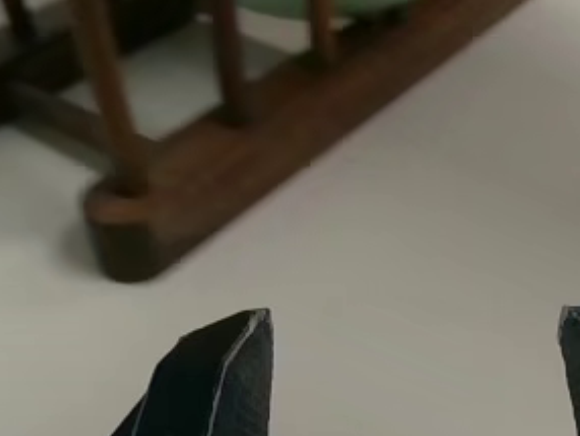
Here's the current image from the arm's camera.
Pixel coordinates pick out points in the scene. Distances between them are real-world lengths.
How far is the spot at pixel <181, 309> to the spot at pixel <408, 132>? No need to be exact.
I get 10 centimetres.
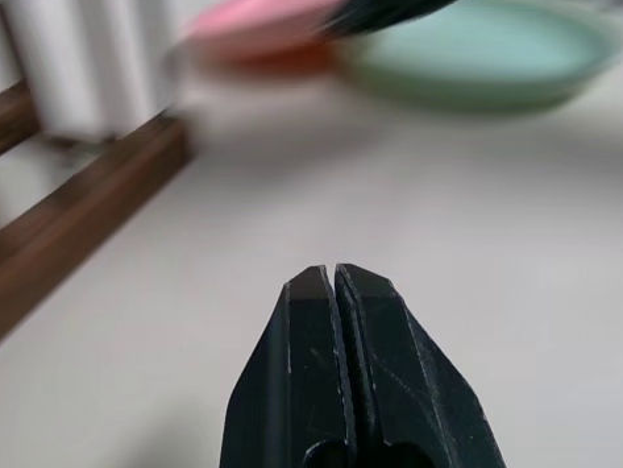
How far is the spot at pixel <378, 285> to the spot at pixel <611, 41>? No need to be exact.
I get 37 centimetres.
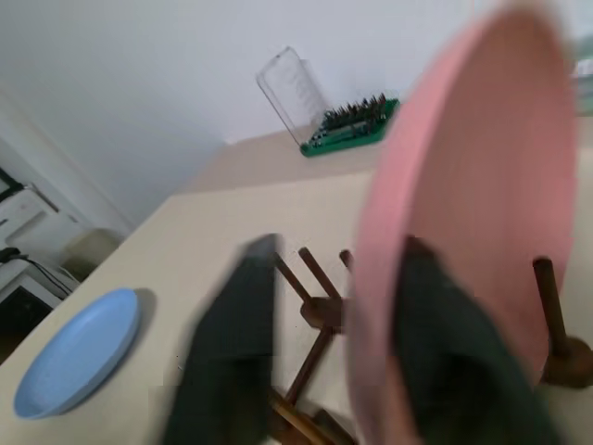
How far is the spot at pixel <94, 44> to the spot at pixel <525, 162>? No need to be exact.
I get 101 centimetres.
